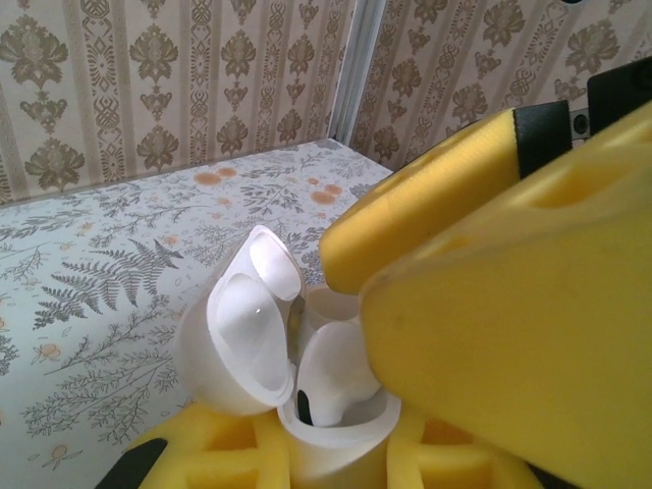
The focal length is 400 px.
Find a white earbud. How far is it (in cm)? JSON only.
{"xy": [336, 379], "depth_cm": 6.7}
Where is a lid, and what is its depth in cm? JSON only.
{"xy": [229, 350], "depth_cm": 5.7}
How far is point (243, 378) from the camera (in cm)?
5.7
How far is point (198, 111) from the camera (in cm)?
63.2
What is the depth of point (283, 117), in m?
0.782
